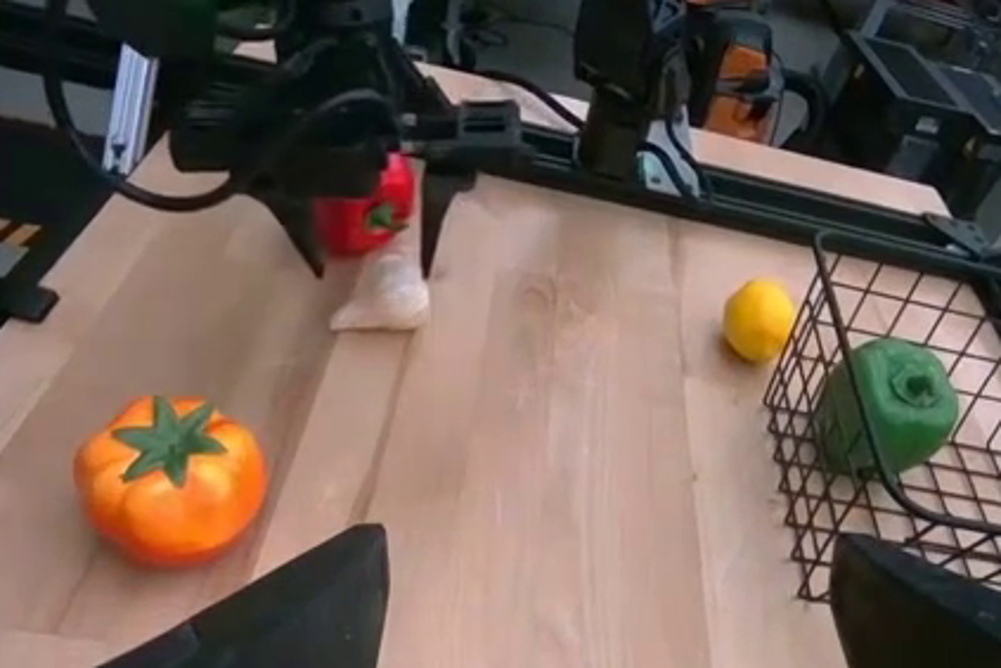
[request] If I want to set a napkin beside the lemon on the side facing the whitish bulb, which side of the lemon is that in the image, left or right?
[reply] Left.
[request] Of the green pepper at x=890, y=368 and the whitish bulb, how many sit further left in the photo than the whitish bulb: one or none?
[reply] None.
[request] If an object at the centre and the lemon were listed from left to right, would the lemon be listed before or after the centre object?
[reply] After.
